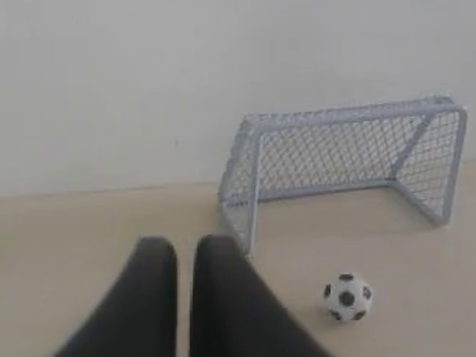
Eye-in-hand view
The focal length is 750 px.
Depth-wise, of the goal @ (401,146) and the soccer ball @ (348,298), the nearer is the soccer ball.
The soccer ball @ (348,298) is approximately 3.5 centimetres in width.
